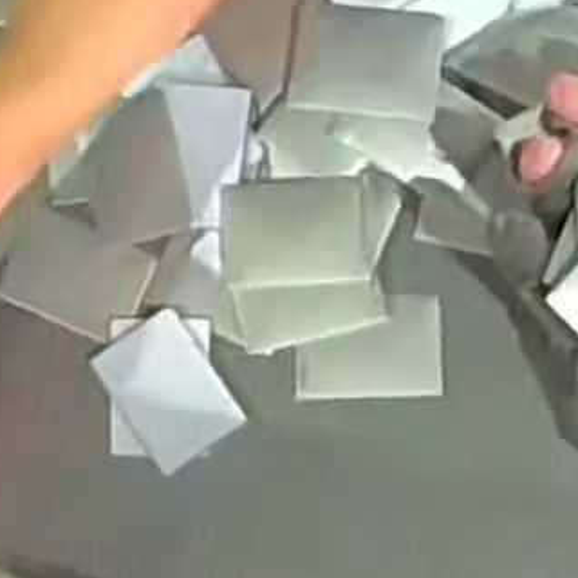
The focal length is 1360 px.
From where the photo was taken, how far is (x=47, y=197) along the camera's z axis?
46.7 centimetres

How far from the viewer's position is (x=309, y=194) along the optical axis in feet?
1.537

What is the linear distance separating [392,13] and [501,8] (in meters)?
0.036

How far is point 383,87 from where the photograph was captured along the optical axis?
46.0cm

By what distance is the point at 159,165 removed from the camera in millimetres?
464

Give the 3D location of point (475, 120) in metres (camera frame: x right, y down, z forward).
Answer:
(0.061, -0.055, 0.459)

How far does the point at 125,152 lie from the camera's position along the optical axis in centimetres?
46.5

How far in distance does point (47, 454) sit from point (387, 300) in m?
0.129

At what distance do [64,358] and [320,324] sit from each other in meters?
0.089

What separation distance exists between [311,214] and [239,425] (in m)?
0.076

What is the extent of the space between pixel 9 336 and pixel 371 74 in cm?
15.2

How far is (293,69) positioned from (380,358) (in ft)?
0.330

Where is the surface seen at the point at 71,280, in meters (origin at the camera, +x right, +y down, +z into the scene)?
(-0.075, -0.003, 0.467)

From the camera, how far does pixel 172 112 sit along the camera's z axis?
46.3 centimetres

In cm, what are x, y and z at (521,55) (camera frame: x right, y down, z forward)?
(7.5, -7.6, 46.1)

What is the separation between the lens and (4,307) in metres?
0.469

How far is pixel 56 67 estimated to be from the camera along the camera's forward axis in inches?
14.74

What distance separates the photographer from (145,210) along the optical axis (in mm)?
465
